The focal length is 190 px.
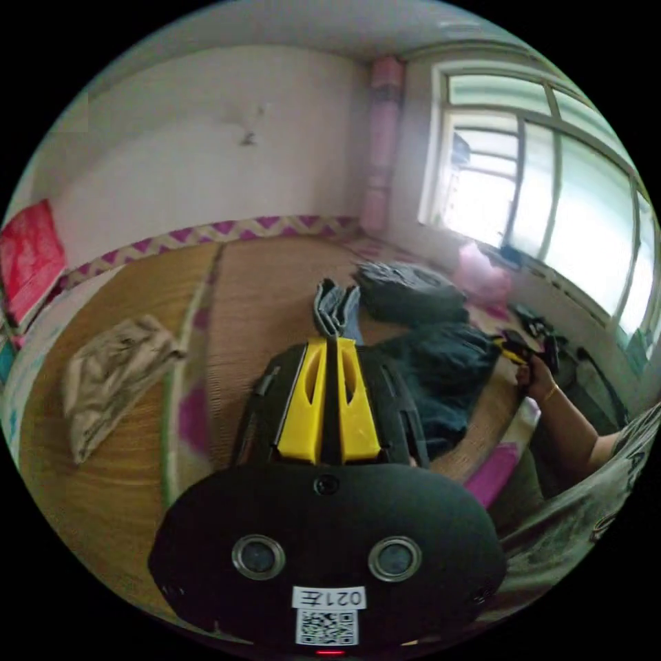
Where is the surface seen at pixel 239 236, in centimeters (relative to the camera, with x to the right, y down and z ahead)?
(-103.1, -106.5, 178.2)

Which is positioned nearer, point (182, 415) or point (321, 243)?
point (182, 415)

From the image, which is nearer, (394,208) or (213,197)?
(213,197)

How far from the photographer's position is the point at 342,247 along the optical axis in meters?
1.68

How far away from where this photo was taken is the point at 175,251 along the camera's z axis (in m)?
1.38

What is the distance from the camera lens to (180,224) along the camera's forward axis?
1379 mm

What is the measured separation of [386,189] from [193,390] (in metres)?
2.42

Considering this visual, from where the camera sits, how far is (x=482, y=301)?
3.436ft

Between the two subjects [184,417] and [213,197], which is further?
[213,197]

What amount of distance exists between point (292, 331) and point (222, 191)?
1867 mm

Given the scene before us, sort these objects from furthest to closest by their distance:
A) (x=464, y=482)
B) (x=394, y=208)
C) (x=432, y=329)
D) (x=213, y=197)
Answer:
(x=394, y=208)
(x=213, y=197)
(x=432, y=329)
(x=464, y=482)

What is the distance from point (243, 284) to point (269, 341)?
492 millimetres

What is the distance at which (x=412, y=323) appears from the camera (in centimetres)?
74.1

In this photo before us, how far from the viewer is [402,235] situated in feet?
6.18

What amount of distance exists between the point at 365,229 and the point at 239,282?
69.53 inches

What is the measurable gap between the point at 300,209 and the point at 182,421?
223.8 centimetres

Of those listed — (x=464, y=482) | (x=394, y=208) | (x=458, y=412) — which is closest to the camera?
(x=464, y=482)

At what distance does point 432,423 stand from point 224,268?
1.32 metres

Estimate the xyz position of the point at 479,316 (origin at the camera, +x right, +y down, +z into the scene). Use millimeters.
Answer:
(807, -109, 907)

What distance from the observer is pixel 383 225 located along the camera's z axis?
6.630 feet

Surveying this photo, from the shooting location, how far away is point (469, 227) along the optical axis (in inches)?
57.16

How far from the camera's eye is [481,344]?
1.993 ft

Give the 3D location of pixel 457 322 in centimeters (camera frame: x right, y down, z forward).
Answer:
(53.9, -5.9, 75.6)
